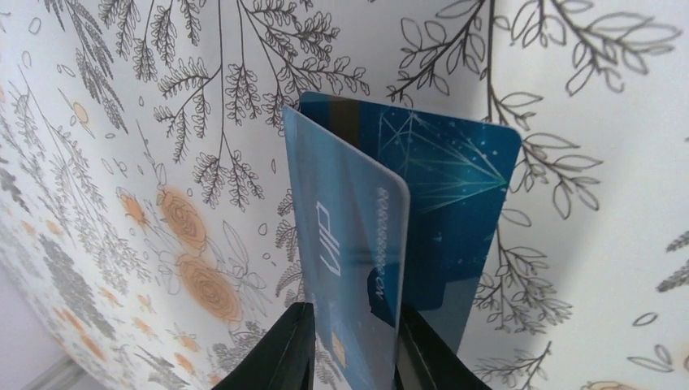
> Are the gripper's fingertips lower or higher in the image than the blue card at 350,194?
lower
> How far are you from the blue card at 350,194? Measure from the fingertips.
roughly 37 millimeters
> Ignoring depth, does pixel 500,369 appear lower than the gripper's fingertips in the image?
yes
